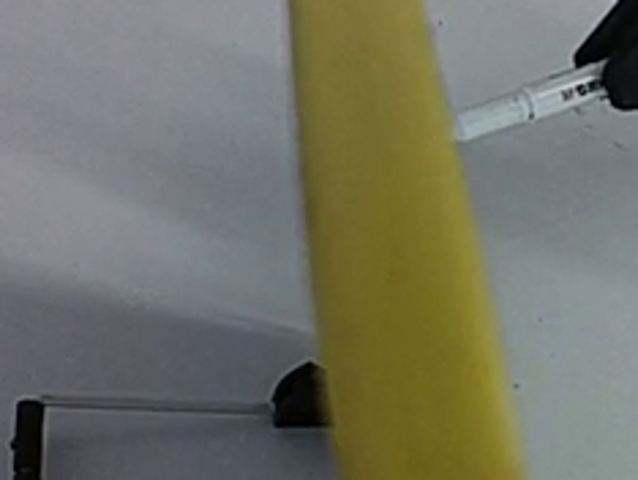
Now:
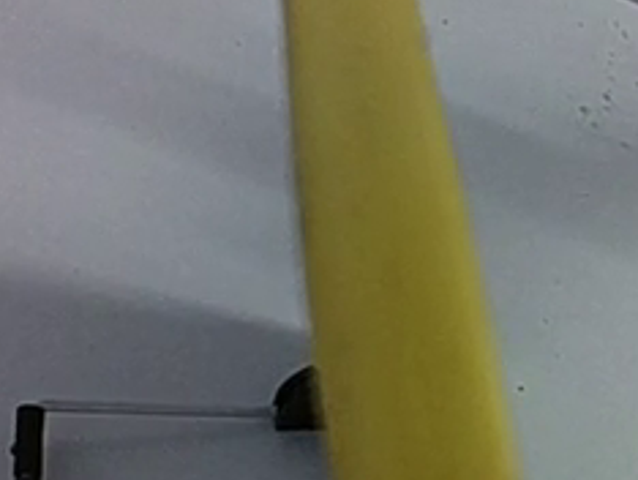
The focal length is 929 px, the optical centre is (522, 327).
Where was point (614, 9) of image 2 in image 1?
hidden
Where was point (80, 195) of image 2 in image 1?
[78, 192]
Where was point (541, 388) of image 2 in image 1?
[537, 386]
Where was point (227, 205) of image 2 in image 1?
[225, 203]
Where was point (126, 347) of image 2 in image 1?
[125, 343]
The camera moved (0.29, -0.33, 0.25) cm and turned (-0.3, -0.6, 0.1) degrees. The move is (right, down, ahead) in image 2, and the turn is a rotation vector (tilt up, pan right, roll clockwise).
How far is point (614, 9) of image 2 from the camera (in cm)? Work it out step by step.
Same point in image 1: hidden, so can't triangulate
Estimated depth ≈ 62.8 cm
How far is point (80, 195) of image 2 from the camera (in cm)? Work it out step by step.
Same point in image 1: (78, 192)
Lens distortion: too large to triangulate
Estimated depth ≈ 38.5 cm
